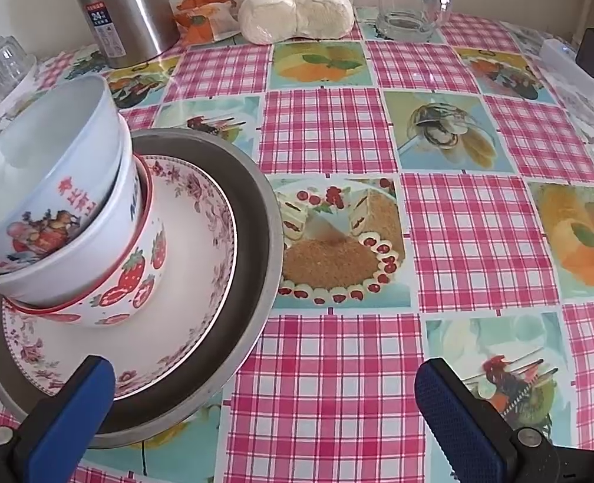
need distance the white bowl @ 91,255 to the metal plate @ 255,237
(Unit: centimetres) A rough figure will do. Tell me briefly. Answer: Around 9 cm.
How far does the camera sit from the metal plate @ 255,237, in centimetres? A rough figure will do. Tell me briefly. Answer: The metal plate @ 255,237 sits about 20 cm away.
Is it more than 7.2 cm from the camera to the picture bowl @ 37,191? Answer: Yes
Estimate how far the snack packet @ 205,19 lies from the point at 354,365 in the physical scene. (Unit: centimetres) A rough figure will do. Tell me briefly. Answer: It's about 46 cm.
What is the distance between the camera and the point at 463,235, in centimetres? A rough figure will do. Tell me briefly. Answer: I'd estimate 26 cm.
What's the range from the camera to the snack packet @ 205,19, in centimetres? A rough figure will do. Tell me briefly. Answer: Maybe 42 cm.
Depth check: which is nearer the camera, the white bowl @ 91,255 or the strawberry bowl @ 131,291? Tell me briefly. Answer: The nearer one is the white bowl.
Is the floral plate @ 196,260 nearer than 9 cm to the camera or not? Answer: No
